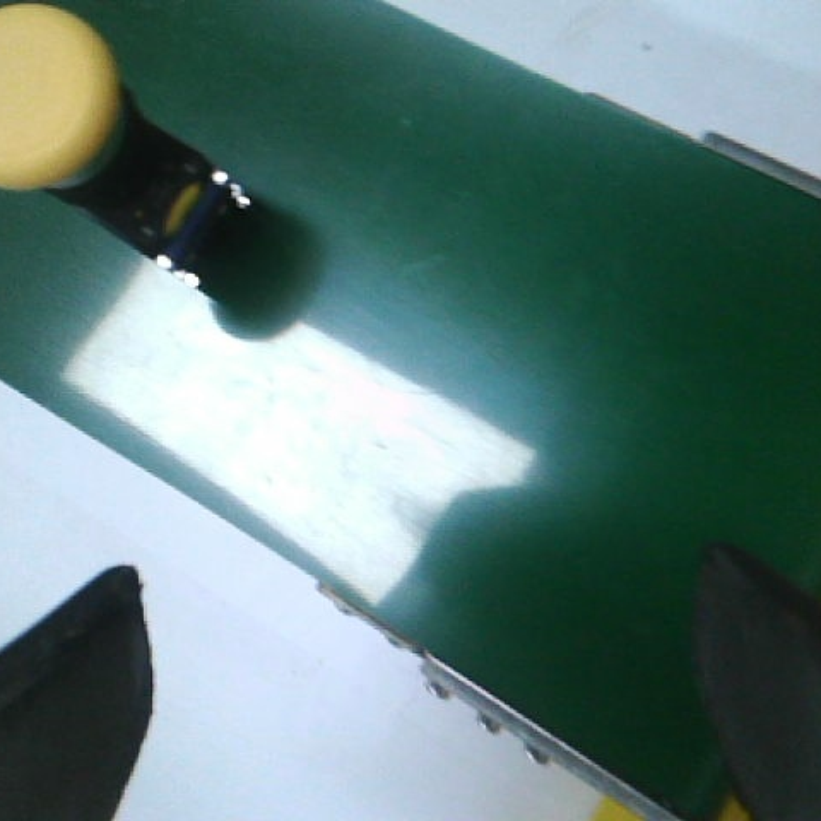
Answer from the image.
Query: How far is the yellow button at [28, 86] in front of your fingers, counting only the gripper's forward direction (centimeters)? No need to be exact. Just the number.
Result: 6
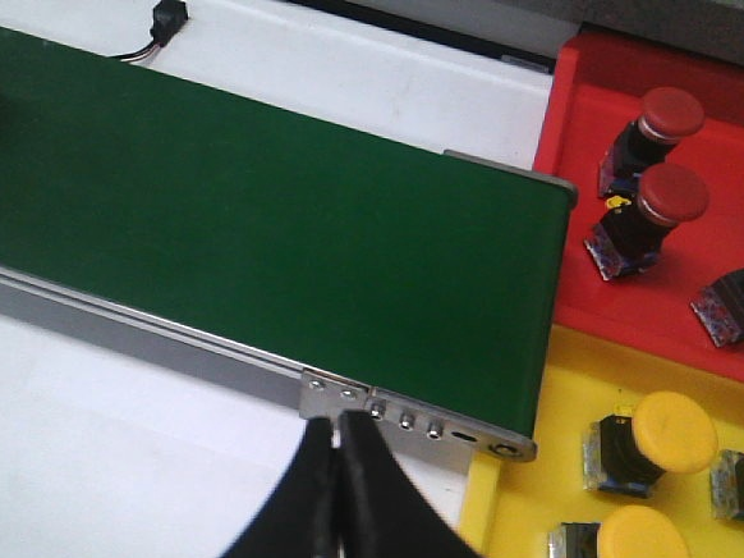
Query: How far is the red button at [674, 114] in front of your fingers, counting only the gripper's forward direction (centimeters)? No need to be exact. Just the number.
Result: 29
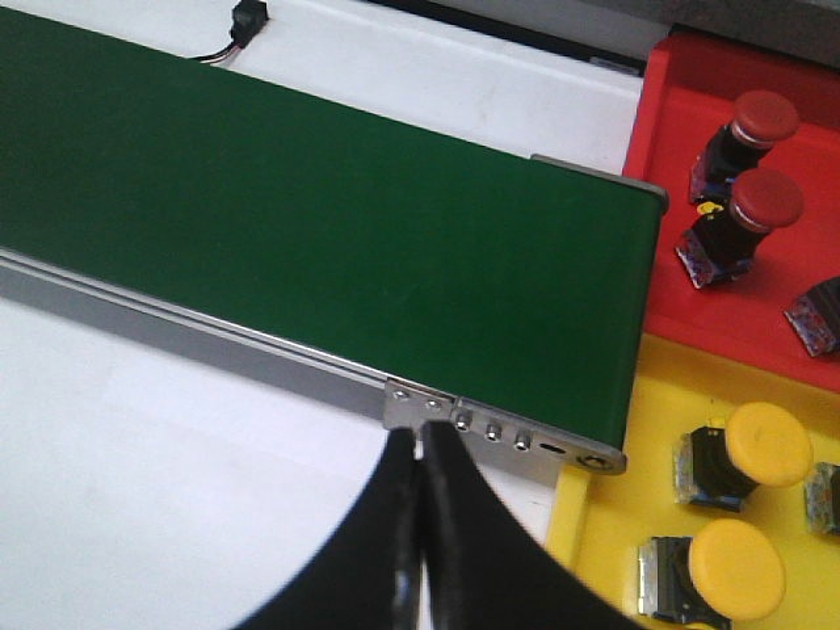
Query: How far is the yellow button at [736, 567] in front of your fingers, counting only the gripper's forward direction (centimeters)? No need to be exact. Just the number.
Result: 11
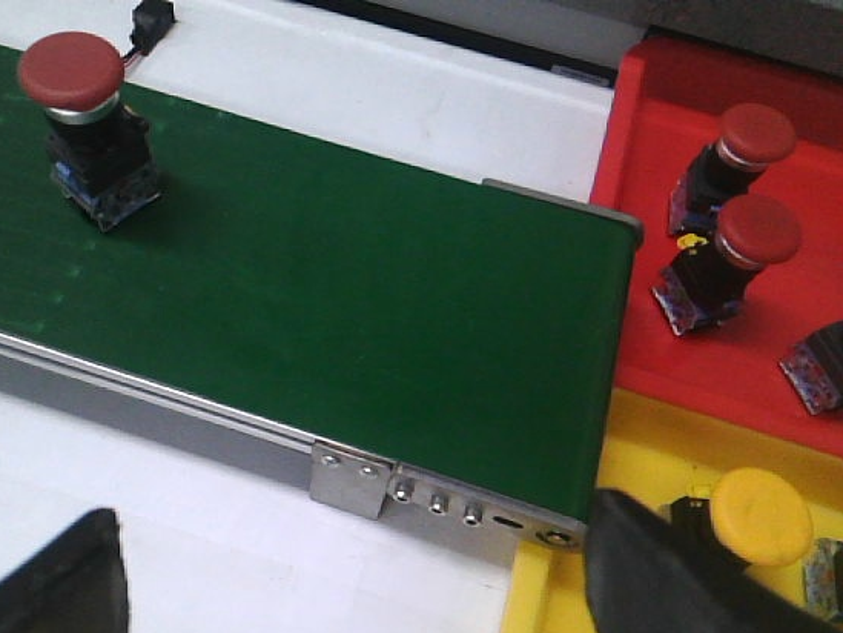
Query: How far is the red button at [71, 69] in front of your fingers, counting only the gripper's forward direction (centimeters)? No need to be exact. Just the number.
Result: 20
